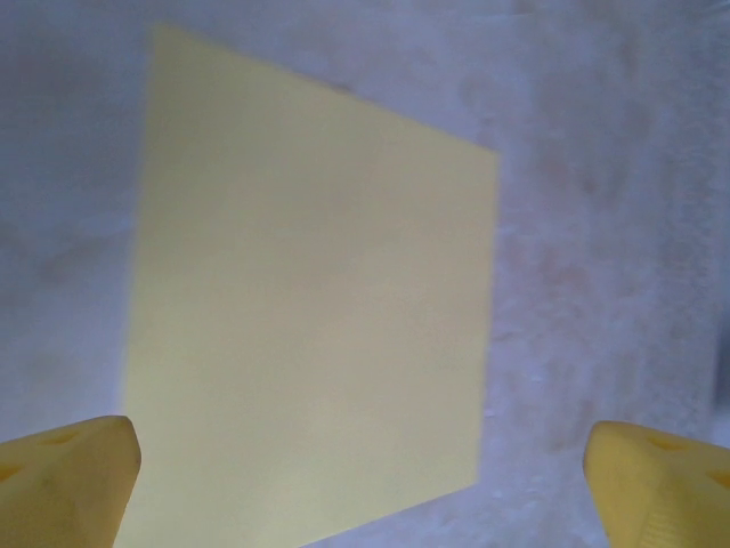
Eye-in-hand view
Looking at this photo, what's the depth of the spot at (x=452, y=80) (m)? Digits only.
0.240

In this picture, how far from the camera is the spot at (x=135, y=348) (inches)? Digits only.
5.8

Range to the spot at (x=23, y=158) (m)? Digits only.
0.128

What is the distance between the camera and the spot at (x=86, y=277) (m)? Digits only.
0.139

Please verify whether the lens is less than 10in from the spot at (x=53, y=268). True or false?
true

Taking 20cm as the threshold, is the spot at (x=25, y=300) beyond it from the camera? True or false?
false

